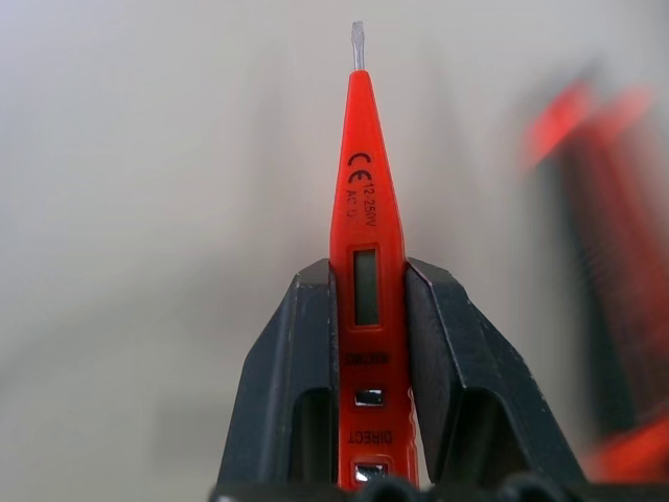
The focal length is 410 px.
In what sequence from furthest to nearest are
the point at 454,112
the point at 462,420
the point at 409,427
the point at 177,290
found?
the point at 454,112 > the point at 177,290 > the point at 409,427 > the point at 462,420

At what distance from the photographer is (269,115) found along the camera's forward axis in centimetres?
13.3

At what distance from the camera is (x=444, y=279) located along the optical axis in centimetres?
7.9

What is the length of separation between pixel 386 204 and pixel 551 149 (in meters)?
0.080

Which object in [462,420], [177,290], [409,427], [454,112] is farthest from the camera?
[454,112]

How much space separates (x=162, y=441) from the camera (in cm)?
8.8

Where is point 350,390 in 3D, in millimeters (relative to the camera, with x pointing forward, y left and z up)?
(84, -3, -28)

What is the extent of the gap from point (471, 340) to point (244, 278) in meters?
0.063

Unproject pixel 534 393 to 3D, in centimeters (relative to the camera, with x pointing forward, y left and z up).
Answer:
(6.1, -3.0, -2.1)

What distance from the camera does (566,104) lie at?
5.58 inches

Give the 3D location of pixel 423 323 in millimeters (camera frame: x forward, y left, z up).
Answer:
(76, -16, -13)

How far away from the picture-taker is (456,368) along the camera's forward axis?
0.204ft

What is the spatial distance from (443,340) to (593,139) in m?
0.109

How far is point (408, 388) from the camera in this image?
3.27 inches

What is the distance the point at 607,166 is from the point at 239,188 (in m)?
0.115

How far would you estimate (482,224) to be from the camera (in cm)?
12.2

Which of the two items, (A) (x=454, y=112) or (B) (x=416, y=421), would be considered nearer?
(B) (x=416, y=421)

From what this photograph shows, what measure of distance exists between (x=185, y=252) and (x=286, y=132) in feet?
0.161

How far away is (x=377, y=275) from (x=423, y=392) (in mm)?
24

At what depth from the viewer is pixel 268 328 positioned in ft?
0.235

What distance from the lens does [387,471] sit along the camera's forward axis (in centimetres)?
8.3

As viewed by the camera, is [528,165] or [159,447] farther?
[528,165]
